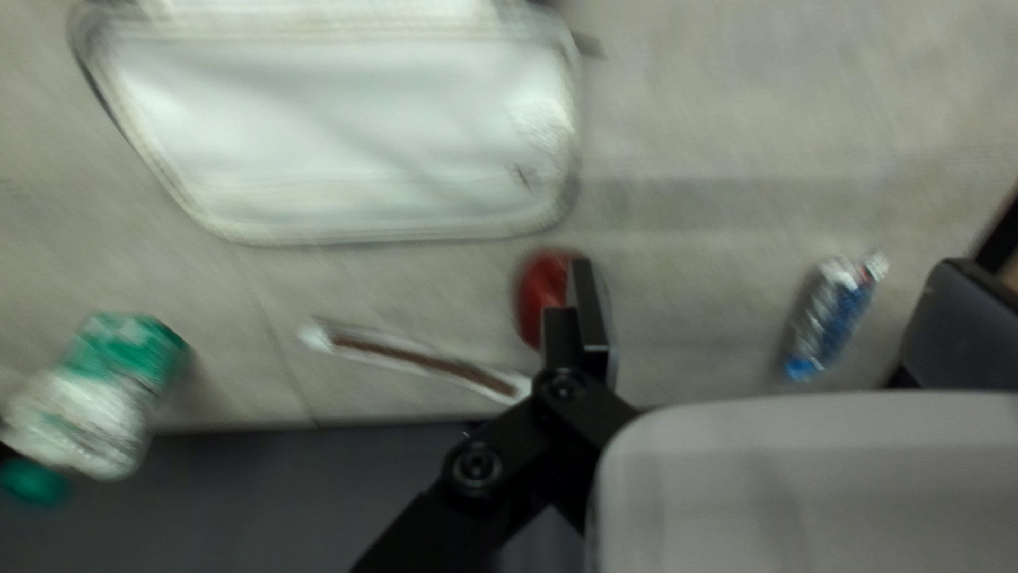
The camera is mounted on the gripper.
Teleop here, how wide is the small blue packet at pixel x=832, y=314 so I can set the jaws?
4.7 centimetres or so.

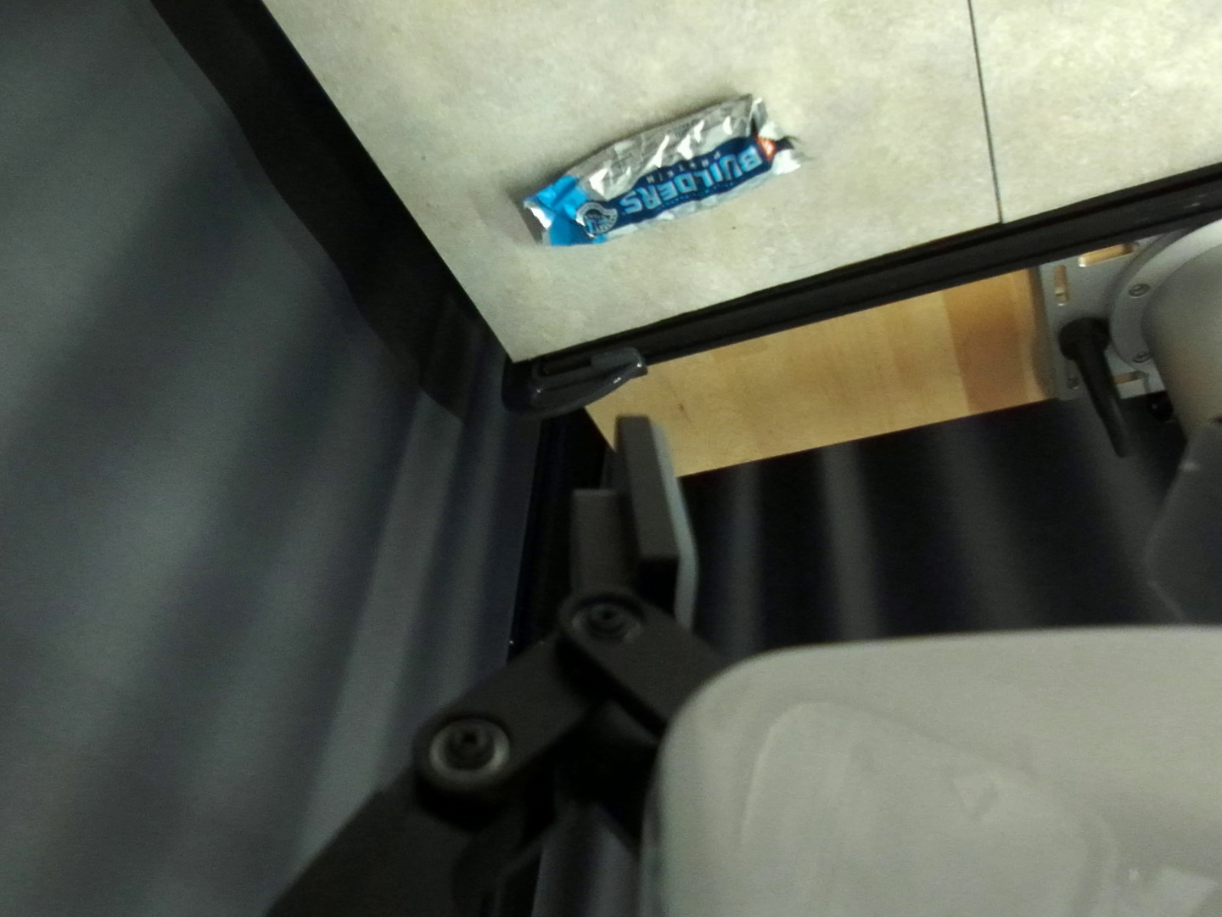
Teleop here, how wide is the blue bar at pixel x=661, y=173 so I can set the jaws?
4.7 centimetres or so.

